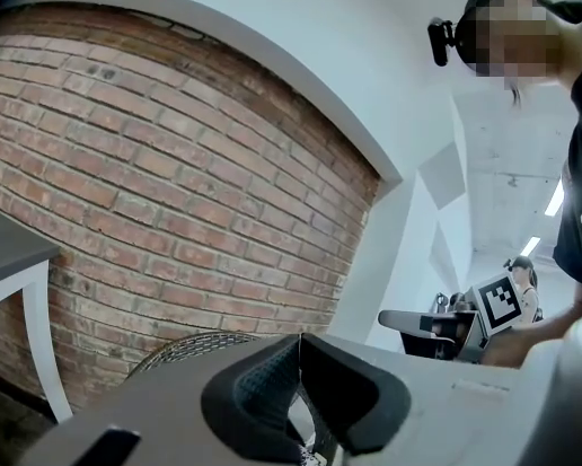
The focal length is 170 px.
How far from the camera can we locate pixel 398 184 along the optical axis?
0.689 m

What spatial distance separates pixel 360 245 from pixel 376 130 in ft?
1.584

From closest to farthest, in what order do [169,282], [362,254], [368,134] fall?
1. [169,282]
2. [368,134]
3. [362,254]

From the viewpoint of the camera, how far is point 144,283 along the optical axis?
1.168ft

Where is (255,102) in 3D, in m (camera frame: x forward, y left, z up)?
(0.459, 0.113, 0.405)

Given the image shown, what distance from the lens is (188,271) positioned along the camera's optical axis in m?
0.415

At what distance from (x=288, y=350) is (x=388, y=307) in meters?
0.685

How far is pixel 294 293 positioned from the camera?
0.593 meters

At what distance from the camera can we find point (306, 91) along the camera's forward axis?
1.524 ft

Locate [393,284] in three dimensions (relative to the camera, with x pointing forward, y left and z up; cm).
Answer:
(58.7, -40.3, -20.2)

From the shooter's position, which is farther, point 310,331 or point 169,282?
point 310,331

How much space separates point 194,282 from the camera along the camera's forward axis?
1.388 feet

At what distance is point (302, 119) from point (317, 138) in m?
0.086

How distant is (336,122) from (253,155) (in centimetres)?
32.7

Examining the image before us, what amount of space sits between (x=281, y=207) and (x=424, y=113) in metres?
0.665

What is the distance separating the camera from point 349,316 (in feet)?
2.130

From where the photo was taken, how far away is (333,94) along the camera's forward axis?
43.4 centimetres

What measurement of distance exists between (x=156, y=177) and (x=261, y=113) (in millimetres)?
350

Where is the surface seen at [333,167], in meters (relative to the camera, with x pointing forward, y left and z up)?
(0.632, -0.161, 0.256)

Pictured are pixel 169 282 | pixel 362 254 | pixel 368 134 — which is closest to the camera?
pixel 169 282

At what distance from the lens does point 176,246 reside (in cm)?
39.7

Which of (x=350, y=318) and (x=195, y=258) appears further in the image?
(x=350, y=318)

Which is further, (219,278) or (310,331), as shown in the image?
(310,331)
